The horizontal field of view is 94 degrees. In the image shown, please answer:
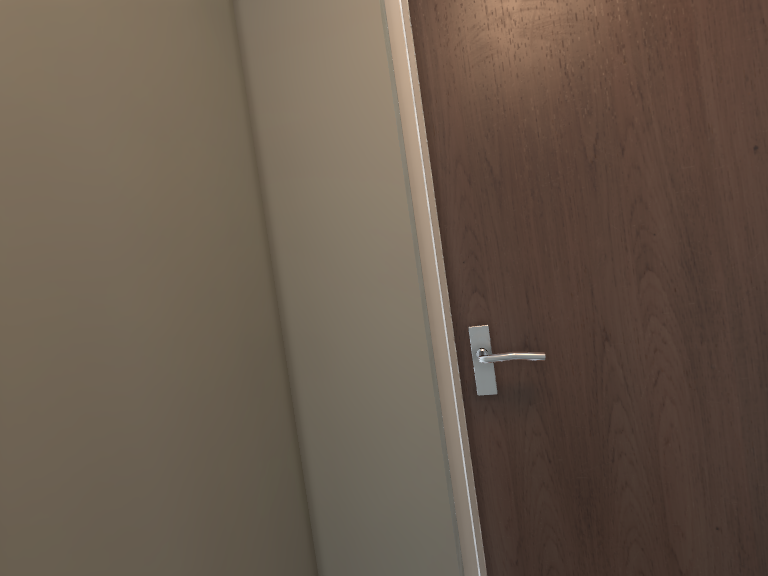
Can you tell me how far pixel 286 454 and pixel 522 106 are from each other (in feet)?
2.755

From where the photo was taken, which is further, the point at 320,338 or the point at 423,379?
the point at 320,338

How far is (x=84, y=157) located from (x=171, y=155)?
0.133 m

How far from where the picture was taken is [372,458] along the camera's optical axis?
71.7cm

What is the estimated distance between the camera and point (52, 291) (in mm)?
356

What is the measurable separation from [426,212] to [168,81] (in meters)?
0.474

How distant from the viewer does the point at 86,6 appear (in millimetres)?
429

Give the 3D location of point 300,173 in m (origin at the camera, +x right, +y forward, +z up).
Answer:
(-0.168, 0.720, 0.230)

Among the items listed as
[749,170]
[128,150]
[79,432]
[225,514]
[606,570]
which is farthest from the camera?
[606,570]

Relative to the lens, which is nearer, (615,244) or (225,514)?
(225,514)

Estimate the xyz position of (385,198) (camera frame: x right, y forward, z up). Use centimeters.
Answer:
(0.3, 68.0, 17.0)

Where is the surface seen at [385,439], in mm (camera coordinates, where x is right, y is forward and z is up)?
(3, 708, -300)

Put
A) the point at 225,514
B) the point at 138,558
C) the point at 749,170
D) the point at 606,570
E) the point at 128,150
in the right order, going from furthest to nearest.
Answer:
1. the point at 606,570
2. the point at 749,170
3. the point at 225,514
4. the point at 128,150
5. the point at 138,558

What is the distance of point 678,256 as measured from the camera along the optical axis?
26.37 inches

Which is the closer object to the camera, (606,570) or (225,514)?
(225,514)

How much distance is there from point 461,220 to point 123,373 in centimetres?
63.1

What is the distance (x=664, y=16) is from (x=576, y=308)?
1.821ft

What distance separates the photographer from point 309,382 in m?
0.742

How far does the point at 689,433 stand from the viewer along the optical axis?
2.238 feet

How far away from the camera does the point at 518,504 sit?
0.768 metres

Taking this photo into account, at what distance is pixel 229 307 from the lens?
60.3 cm

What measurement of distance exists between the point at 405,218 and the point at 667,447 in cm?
67.2

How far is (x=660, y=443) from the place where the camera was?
2.280ft
